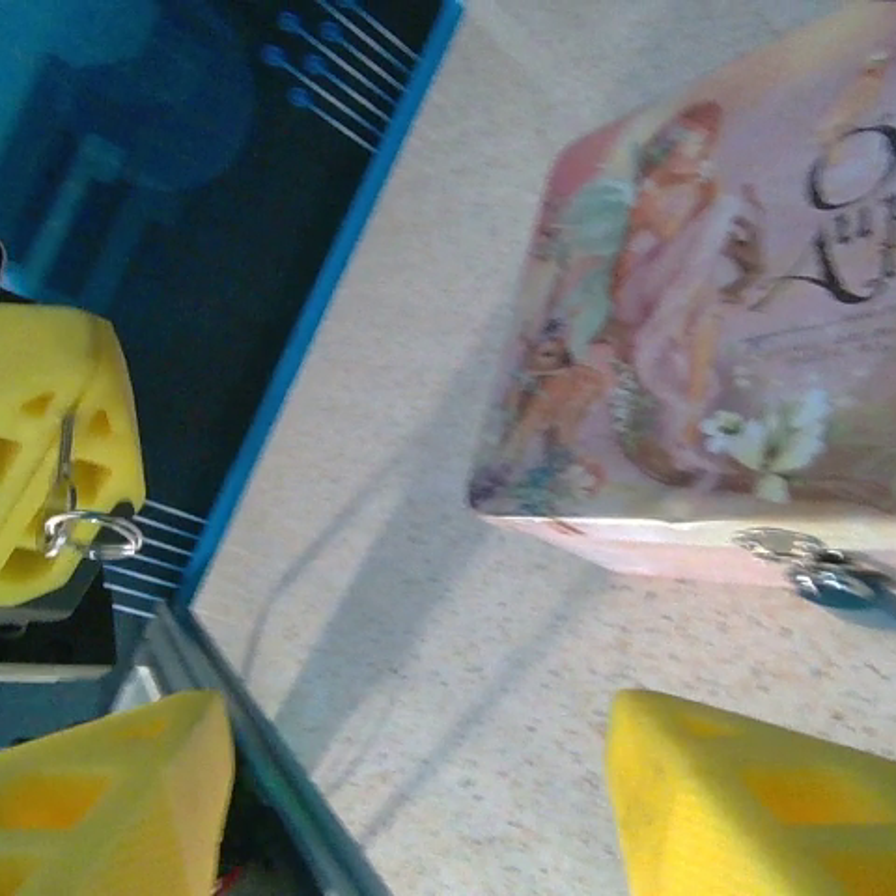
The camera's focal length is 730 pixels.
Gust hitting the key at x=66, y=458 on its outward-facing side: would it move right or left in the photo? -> Right
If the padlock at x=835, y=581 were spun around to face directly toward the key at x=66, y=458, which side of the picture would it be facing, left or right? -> Left
